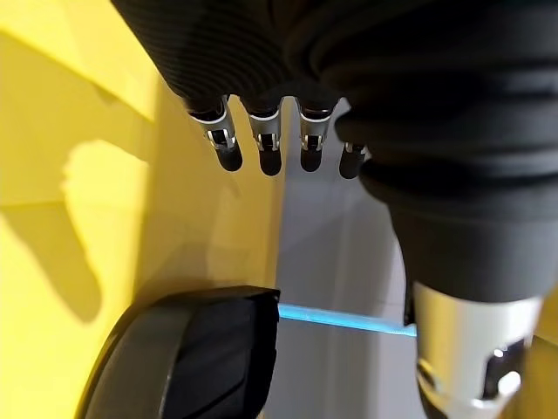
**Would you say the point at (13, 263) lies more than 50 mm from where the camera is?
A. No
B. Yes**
B

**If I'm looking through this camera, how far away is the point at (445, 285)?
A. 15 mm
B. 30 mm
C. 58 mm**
C

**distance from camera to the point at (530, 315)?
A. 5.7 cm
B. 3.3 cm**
A

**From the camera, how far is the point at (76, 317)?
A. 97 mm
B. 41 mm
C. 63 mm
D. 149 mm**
D

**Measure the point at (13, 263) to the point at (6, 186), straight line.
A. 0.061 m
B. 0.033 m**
B

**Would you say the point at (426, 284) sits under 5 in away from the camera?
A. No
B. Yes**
B

